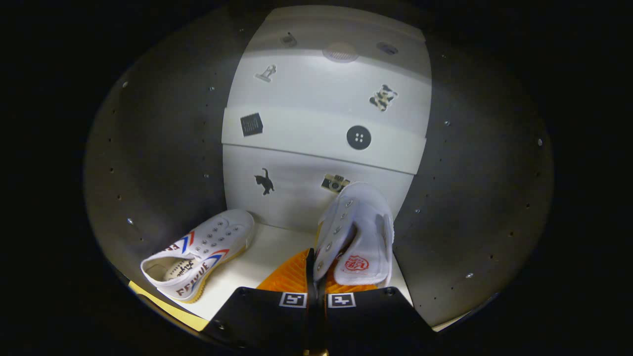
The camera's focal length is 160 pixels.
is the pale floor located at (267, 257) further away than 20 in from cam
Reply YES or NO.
NO
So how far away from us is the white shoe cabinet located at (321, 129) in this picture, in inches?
Roughly 8.9 in.
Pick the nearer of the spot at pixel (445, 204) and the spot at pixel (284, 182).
Should be the spot at pixel (445, 204).
